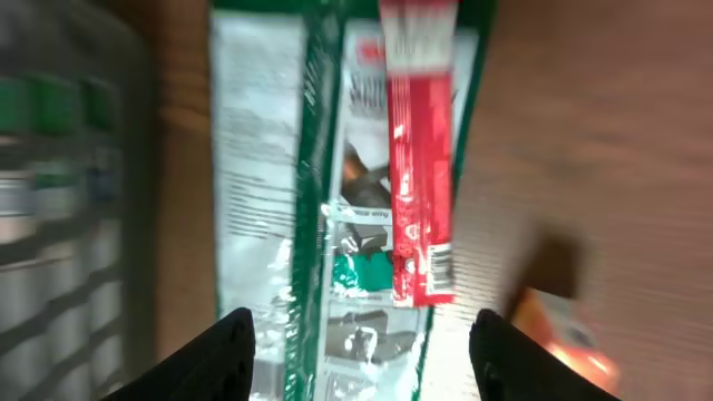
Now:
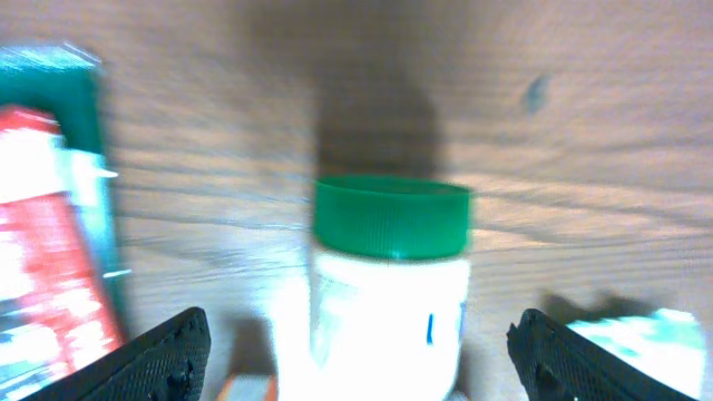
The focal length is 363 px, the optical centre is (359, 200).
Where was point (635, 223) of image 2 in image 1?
out of view
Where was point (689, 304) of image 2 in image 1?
out of view
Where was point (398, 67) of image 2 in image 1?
out of view
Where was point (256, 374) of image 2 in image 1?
[558, 295]
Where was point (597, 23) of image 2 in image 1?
out of view
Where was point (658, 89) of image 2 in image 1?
out of view
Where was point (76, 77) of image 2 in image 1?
out of view
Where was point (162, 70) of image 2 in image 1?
out of view
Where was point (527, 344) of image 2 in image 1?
on the gripper
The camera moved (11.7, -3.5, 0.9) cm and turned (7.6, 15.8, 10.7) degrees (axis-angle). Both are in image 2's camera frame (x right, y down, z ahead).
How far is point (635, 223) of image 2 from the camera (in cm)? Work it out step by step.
In image 1: out of view, so can't triangulate
Depth by eye ~ 20.6 cm
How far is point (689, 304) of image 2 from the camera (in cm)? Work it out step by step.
In image 1: out of view, so can't triangulate
Depth by eye ~ 21.9 cm
